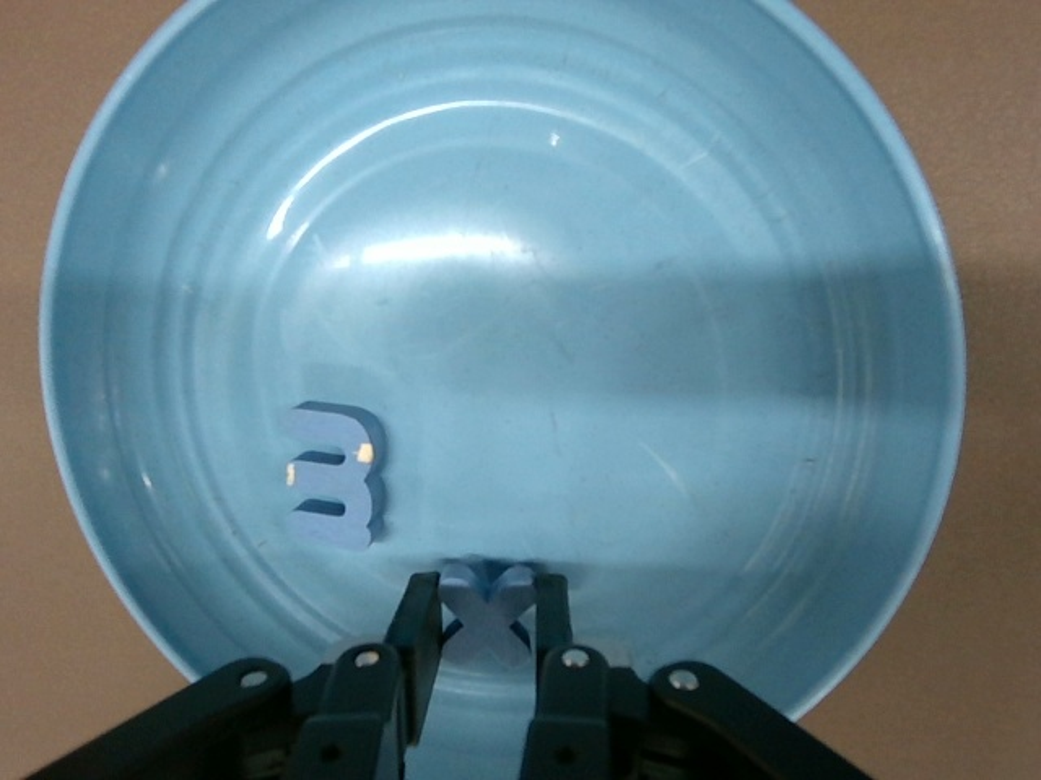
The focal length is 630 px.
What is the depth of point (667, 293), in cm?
14.5
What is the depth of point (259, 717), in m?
0.104
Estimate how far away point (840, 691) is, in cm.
16.5
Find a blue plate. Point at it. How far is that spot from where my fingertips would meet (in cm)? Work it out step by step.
Where the fingertips would meet: pixel (486, 635), depth ≈ 16.4 cm
Blue plate: pixel (612, 251), depth ≈ 14.5 cm
Ahead = object depth − fingertip depth = 14.5 − 16.4 = -1.9 cm
Right of the fingertips ≈ 3.0 cm
Down from the fingertips ≈ -9.6 cm
Total distance = √(ahead² + right² + down²) = √((-1.9)² + 3.0² + (-9.6)²) = 10.2 cm
